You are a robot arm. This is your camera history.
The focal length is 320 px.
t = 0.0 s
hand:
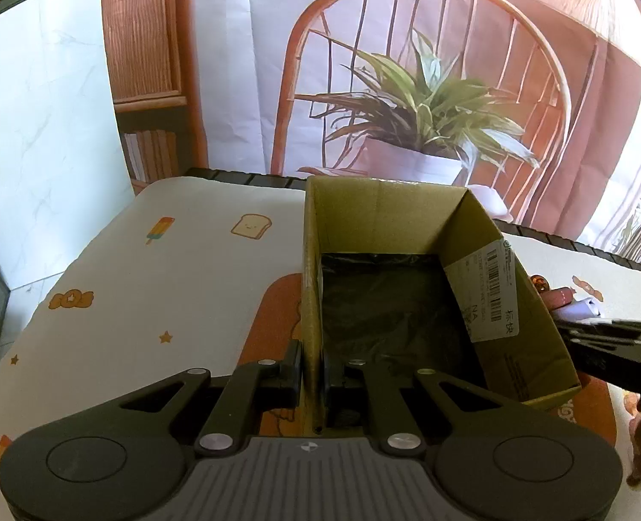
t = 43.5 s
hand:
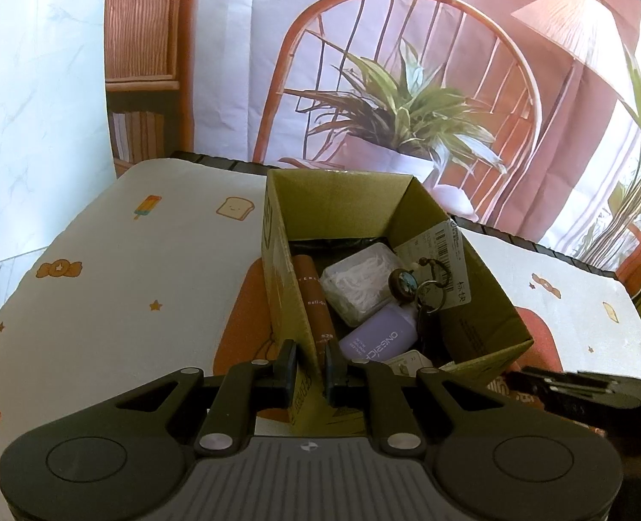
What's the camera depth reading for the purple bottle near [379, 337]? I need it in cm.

23.1

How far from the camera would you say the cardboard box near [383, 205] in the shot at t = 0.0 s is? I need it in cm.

27.0

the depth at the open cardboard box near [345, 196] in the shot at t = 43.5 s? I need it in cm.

30.1

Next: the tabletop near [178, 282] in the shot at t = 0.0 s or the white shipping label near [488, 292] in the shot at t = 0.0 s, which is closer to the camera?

white shipping label

